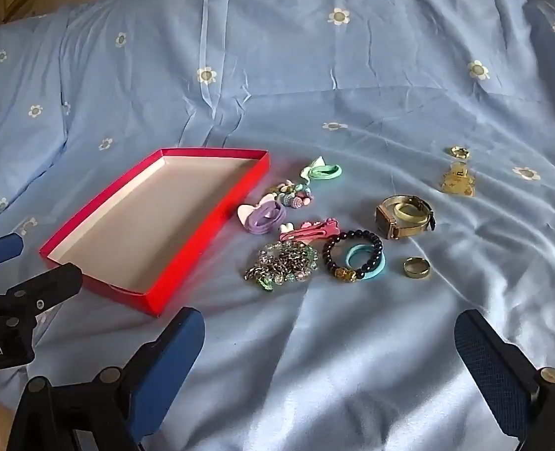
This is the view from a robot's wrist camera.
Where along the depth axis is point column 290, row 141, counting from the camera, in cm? That's 41 centimeters.
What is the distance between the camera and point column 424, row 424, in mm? The depth is 116 millimeters.
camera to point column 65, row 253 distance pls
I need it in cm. That's 31 centimeters.
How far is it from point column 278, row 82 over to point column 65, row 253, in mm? Just about 468 millimeters.
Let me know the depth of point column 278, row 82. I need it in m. About 0.55 meters.
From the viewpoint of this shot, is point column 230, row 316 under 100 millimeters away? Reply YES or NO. NO
